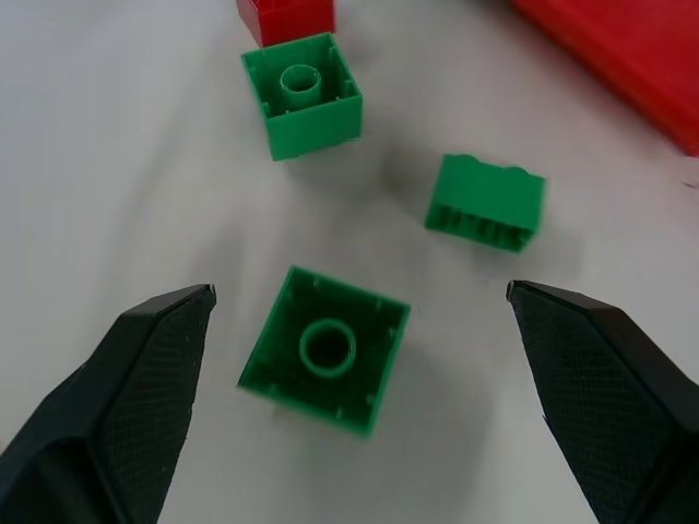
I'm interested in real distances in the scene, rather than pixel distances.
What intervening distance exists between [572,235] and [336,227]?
0.08 m

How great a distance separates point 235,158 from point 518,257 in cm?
10.3

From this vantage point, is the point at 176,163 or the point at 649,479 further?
the point at 176,163

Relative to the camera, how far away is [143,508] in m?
0.07

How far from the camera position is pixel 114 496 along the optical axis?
5.8cm

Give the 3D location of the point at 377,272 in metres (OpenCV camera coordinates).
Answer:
(0.011, 0.003, 0.136)

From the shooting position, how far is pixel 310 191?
14.9cm

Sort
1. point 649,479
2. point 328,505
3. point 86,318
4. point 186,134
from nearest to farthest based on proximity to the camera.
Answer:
point 649,479 → point 328,505 → point 86,318 → point 186,134

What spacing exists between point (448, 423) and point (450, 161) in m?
0.08

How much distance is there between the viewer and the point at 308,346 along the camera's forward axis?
0.330ft

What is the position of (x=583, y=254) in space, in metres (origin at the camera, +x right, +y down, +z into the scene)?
(0.078, -0.002, 0.139)

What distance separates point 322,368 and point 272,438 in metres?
0.02

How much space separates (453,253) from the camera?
0.14 metres

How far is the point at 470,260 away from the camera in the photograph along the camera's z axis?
138 millimetres

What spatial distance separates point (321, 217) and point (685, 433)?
110 mm

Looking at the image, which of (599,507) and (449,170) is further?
(449,170)

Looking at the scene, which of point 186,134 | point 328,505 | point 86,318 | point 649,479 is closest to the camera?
point 649,479

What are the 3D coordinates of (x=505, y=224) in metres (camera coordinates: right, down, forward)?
(0.047, -0.011, 0.124)

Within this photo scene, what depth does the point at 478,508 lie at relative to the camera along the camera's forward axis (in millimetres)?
106

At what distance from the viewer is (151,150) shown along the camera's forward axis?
155 millimetres

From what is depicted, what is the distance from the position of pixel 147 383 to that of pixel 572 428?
0.07 m

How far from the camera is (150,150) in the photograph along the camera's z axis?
0.508 feet

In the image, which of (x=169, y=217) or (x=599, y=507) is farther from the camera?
(x=169, y=217)
